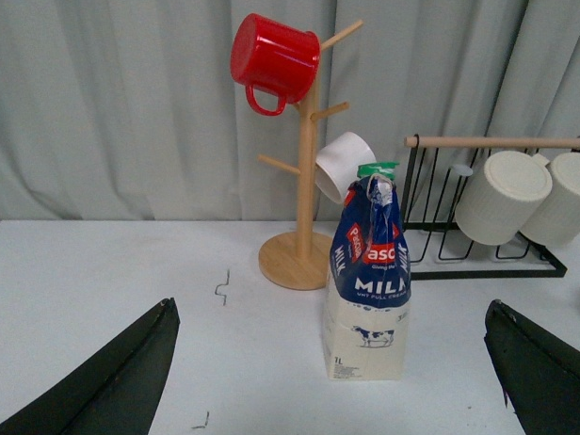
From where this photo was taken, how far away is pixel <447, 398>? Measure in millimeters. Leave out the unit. 357
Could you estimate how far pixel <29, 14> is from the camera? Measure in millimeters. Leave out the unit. 434
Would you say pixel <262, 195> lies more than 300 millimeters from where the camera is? Yes
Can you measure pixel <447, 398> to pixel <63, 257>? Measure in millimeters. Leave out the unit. 526
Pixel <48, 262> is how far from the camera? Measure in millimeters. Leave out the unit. 529
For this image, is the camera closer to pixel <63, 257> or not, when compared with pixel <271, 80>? No
